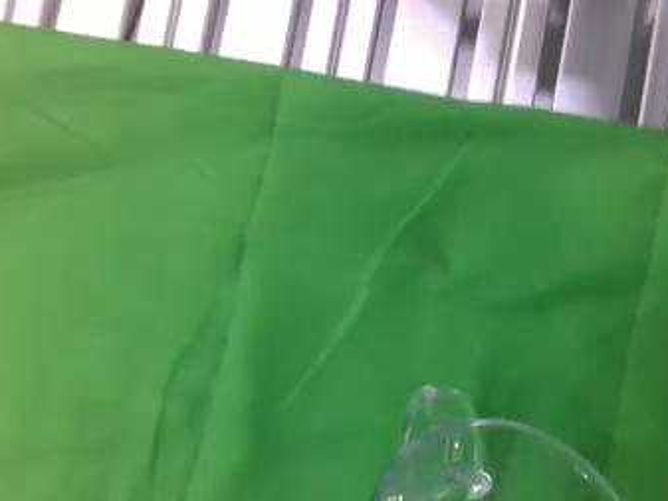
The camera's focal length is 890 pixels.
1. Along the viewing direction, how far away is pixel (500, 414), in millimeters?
About 390 mm
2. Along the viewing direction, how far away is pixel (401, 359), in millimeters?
About 399 mm
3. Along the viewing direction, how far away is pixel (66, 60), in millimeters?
About 434 mm
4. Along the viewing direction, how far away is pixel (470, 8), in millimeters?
About 428 mm
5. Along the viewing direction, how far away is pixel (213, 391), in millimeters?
About 404 mm
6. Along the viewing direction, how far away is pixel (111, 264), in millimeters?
About 418 mm
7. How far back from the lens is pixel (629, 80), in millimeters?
About 415 mm
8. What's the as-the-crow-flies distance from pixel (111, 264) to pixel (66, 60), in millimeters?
About 100 mm
